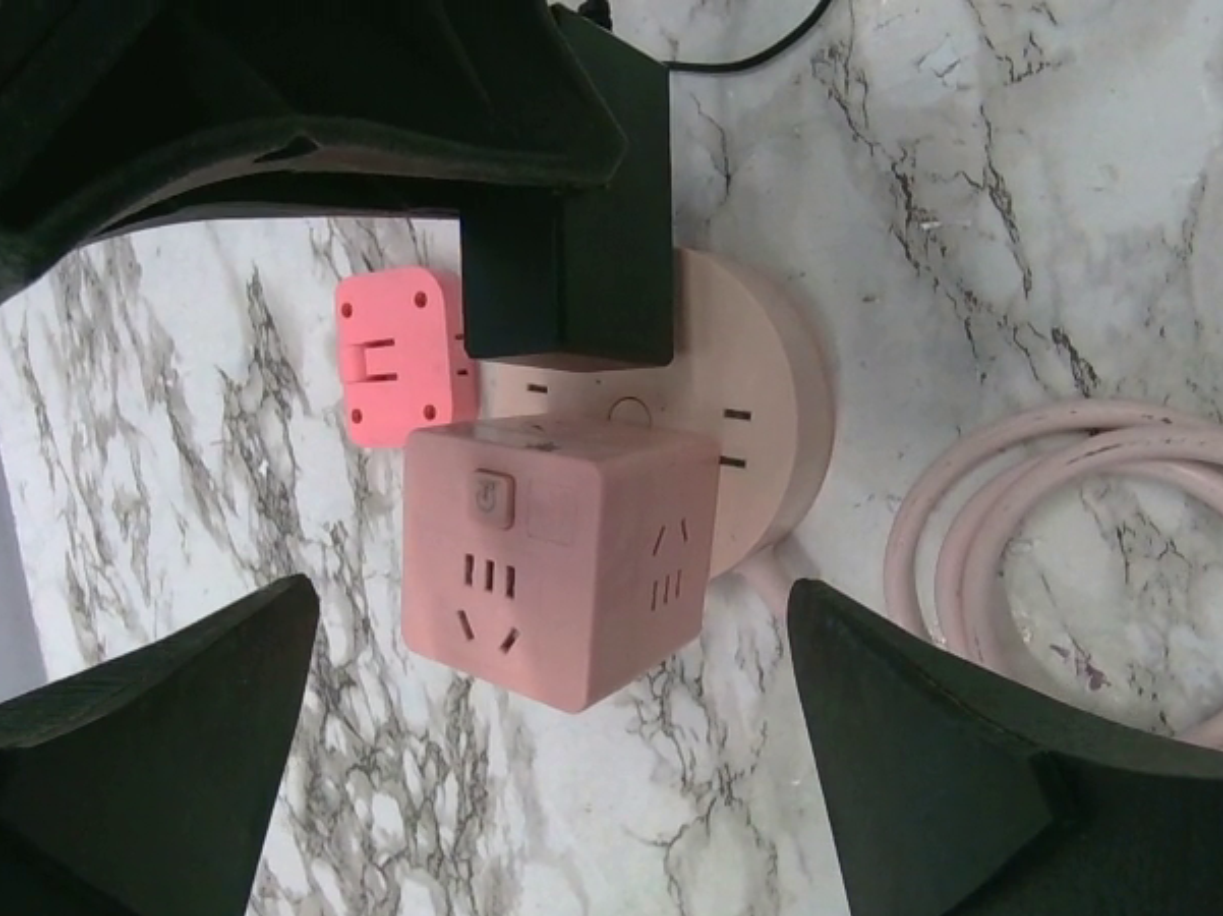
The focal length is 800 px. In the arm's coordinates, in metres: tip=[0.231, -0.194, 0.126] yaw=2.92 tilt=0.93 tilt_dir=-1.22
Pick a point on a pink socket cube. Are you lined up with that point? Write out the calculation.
Pink socket cube: at (554, 530)
Going straight down, the gripper lands at: (738, 536)
Error right in the picture ≈ -0.016 m
Error up in the picture ≈ 0.008 m
Picture right, in the arm's axes = (cos(yaw), sin(yaw)) = (cos(2.92), sin(2.92)) = (-0.976, 0.220)
Picture up, in the arm's axes = (-sin(yaw), cos(yaw)) = (-0.220, -0.976)
Move = error right * picture right + error up * picture up = -0.016 * (-0.976, 0.220) + 0.008 * (-0.220, -0.976) = (0.014, -0.011) m
New position = tip + move = (0.231, -0.194) + (0.014, -0.011) = (0.245, -0.205) m
Length of the move = sqrt(0.014^2 + (-0.011)^2) = 0.018 m
Lined up (within 0.02 m)? 0.018 < 0.02, so yes
